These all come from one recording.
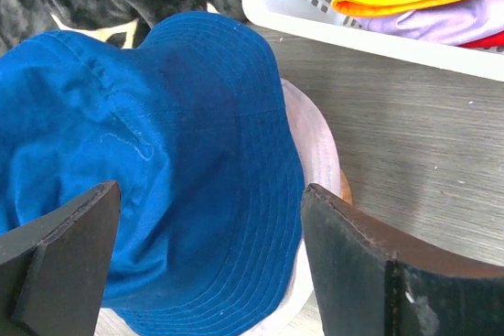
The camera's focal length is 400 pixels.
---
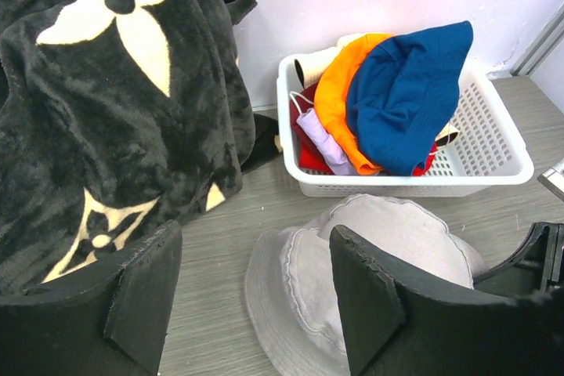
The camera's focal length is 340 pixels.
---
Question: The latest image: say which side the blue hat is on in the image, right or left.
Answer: Right.

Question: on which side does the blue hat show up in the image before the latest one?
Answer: Left.

